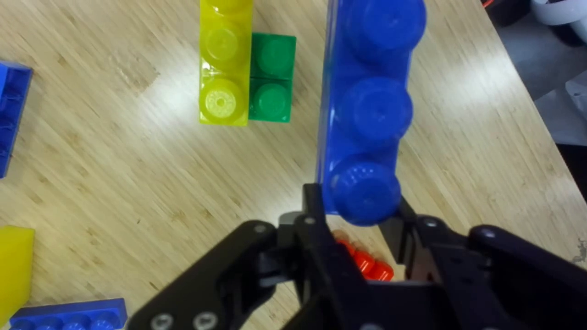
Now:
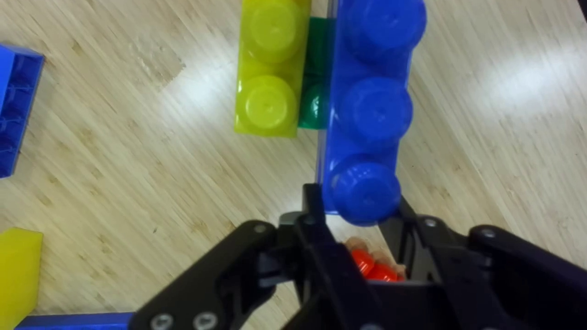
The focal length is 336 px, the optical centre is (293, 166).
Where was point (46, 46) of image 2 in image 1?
[33, 61]
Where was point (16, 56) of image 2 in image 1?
[8, 69]
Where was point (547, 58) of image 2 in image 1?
[465, 58]
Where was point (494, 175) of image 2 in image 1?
[431, 158]
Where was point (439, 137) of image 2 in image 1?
hidden
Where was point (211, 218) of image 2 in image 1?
[189, 208]
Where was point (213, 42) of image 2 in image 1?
[183, 52]
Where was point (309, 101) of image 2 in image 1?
[257, 98]
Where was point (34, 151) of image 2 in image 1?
[25, 155]
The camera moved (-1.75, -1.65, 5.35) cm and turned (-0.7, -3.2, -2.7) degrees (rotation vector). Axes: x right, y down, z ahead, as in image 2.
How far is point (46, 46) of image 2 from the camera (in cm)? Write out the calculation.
Same point in image 1: (33, 61)
Lens distortion: small
Without the rotation = (33, 61) rotated by (0.7, 3.2, 2.7) degrees = (66, 49)
Parallax in x = 66 - 46 = 20 px
Pixels from centre = 66 - 293 = -227 px
Depth = (focal length * move right - pixels from centre * move ahead) / parallax = (336 * (-1.75) - (-227) * 5.35) / 20 = (-588 - (-1214.45)) / 20 = 626.45 / 20 = 31.3 cm
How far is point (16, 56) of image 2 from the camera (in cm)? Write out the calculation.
Same point in image 1: (8, 69)
Lens distortion: small
Without the rotation = (8, 69) rotated by (0.7, 3.2, 2.7) degrees = (43, 56)
Parallax in x = 43 - 16 = 27 px
Pixels from centre = 43 - 293 = -250 px
Depth = (focal length * move right - pixels from centre * move ahead) / parallax = (336 * (-1.75) - (-250) * 5.35) / 27 = (-588 - (-1337.5)) / 27 = 749.5 / 27 = 27.8 cm
